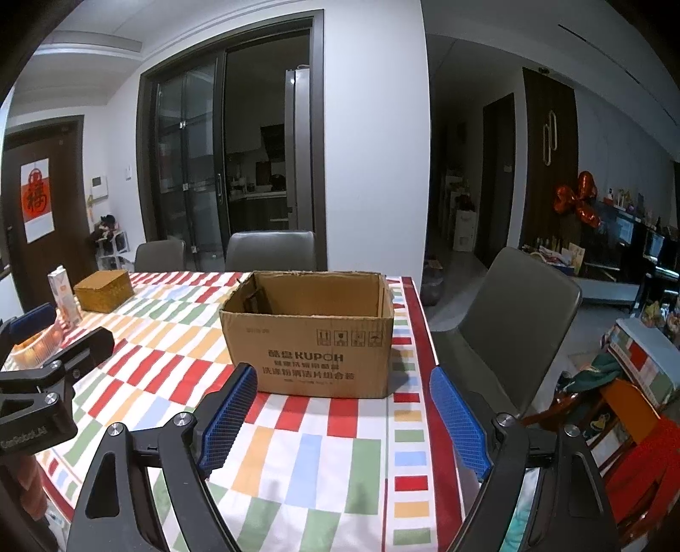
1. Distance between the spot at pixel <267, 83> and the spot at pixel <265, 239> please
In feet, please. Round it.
11
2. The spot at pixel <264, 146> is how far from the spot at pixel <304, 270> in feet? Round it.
11
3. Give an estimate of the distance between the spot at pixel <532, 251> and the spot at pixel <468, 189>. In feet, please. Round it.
6
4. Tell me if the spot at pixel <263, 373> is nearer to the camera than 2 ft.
Yes
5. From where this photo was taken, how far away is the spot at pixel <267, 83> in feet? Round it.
9
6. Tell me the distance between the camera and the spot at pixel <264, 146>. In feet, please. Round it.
11
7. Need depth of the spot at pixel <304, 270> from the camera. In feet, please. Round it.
3
